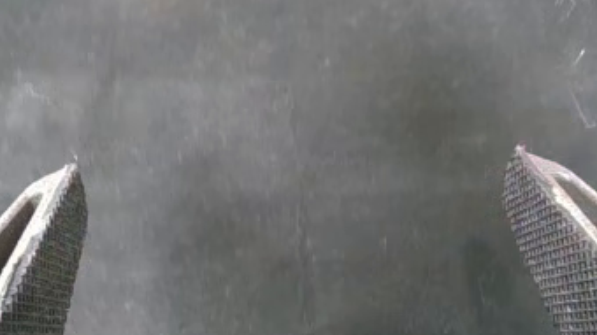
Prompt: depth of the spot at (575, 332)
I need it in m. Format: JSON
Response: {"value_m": 0.10}

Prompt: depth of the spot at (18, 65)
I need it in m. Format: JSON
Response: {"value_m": 0.20}

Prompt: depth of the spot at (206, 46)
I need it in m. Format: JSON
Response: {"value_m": 0.21}

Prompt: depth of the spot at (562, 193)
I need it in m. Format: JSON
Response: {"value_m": 0.11}

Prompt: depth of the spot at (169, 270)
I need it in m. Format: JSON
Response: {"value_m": 0.18}

